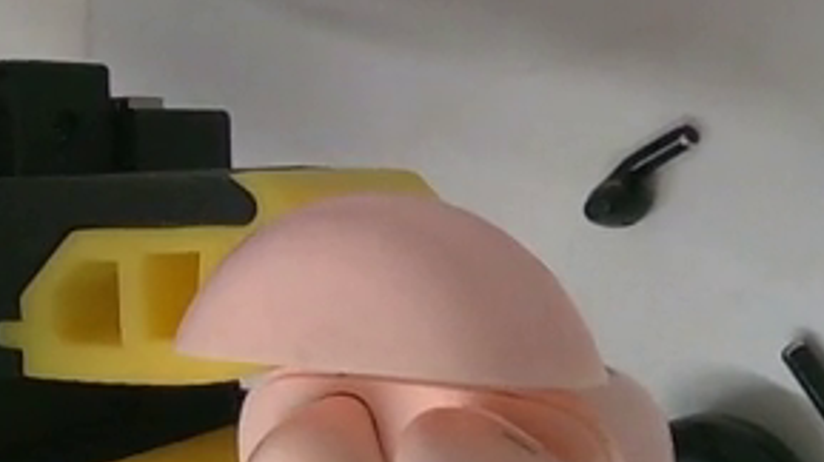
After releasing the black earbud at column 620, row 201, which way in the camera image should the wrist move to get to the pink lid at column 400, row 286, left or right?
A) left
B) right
A)
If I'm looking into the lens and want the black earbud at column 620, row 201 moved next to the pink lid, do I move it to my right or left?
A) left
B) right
B)
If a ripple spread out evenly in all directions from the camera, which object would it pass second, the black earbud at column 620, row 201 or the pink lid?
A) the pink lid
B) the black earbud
B)
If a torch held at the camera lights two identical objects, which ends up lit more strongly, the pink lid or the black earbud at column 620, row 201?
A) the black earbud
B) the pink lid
B)
